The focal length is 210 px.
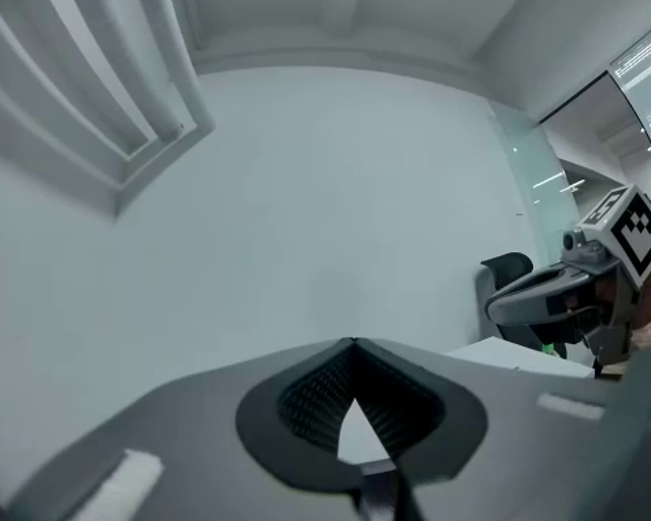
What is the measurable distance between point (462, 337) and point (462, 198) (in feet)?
2.448

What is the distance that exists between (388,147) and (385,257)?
586mm

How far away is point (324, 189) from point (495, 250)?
3.256ft

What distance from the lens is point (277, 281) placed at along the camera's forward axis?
835mm

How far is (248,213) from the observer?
33.86 inches

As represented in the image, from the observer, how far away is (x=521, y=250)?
3.065 ft

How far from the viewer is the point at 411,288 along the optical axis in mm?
864

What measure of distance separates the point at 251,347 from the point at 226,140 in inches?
37.26

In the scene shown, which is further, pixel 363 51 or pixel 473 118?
pixel 363 51

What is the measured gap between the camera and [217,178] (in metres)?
0.868

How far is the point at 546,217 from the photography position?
0.956 m

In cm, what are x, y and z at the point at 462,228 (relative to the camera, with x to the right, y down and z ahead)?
(71.0, -16.0, 92.0)

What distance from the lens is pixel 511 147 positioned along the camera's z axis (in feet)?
3.320

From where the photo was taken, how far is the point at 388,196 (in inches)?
35.84

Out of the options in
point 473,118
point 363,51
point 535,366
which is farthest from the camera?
point 363,51

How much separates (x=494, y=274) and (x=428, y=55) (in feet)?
7.057

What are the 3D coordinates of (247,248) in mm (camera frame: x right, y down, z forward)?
(-322, -45, 843)

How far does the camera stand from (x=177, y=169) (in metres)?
0.862

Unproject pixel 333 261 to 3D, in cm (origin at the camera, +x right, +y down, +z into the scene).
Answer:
(3.3, 0.3, 85.8)

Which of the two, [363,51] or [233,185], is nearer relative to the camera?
[233,185]

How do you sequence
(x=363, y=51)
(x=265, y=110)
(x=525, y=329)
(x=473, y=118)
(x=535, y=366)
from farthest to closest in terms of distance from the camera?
(x=363, y=51) > (x=473, y=118) > (x=265, y=110) > (x=525, y=329) > (x=535, y=366)

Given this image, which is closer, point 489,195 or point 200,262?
point 200,262

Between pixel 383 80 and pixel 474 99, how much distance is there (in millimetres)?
818
